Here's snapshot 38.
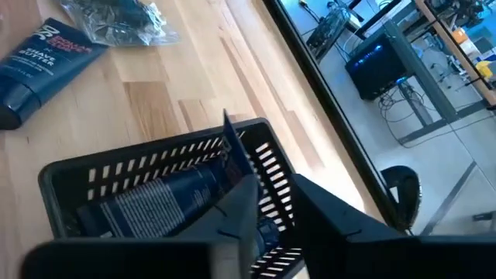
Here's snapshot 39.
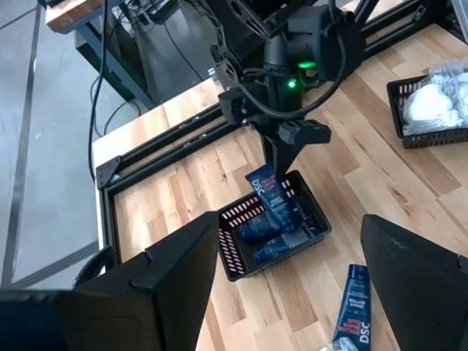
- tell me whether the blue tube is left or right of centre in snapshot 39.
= right
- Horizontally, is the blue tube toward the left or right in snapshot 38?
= left
